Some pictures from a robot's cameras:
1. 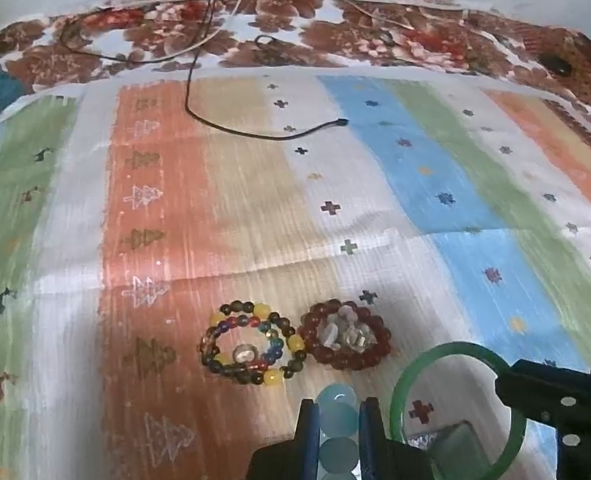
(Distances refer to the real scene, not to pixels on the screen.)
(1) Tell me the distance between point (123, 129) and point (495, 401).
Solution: About 52.8cm.
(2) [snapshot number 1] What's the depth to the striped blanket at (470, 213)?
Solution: About 46.6cm.
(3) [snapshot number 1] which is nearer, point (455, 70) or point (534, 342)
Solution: Point (534, 342).
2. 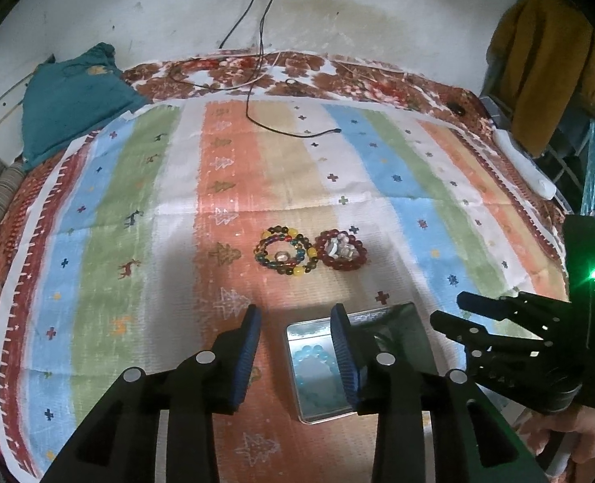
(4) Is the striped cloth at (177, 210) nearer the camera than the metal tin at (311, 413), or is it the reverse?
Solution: The metal tin.
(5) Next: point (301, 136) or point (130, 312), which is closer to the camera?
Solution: Point (130, 312).
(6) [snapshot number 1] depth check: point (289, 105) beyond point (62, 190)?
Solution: Yes.
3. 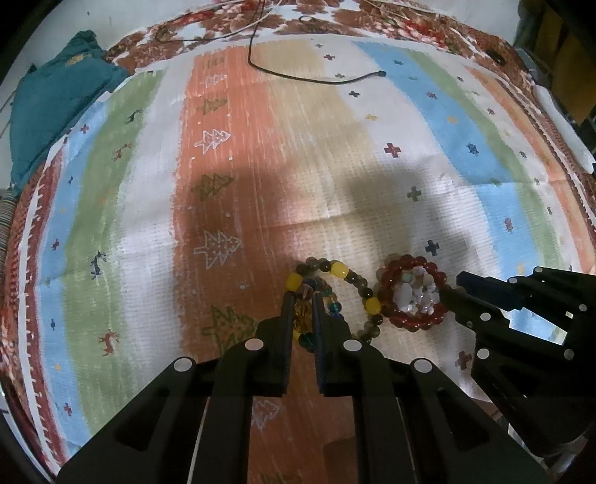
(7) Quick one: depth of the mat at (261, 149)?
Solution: About 22.2cm.
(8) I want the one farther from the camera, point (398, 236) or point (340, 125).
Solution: Point (340, 125).
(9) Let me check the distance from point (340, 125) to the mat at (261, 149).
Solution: About 9.5cm.
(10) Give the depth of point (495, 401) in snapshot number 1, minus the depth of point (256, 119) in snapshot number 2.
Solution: -22.5cm.
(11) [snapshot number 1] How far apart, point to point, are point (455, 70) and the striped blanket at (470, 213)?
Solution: About 49.9cm.
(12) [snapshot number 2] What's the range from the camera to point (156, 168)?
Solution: About 38.6cm.
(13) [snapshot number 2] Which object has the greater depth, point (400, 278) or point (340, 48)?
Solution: Point (340, 48).
